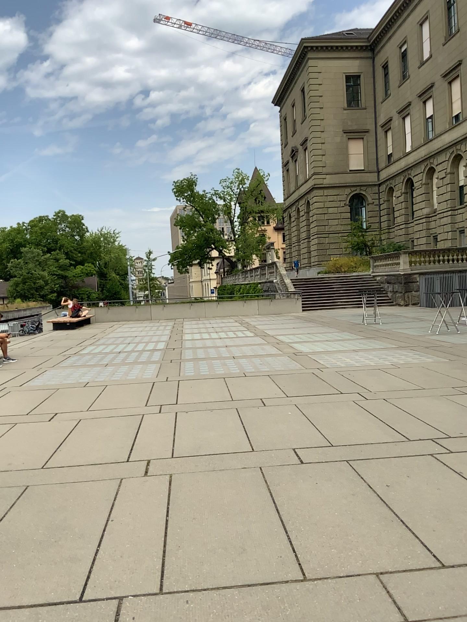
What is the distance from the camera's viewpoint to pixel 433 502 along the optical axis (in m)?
3.48

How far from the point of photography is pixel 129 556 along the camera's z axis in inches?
116

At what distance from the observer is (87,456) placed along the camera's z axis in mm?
4656

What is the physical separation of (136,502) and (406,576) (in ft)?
6.12

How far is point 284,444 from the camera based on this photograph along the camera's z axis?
4.78m

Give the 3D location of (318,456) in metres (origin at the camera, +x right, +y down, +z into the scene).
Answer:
(0.72, 1.27, 4.46)

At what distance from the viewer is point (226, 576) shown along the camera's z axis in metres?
2.72

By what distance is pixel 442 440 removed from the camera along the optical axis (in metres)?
4.78

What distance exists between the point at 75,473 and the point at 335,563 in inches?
93.5

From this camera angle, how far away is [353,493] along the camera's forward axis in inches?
145

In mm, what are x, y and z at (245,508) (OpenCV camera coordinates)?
(76, 1347, 3510)

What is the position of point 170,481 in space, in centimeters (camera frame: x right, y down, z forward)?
(-50, 134, 403)

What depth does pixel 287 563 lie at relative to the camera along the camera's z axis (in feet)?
9.23

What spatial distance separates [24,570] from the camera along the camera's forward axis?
2869 millimetres
